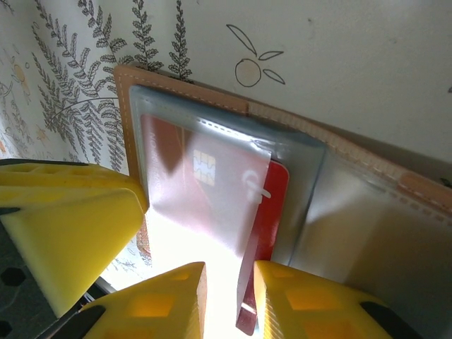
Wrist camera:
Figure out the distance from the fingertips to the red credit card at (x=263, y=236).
0.019 m
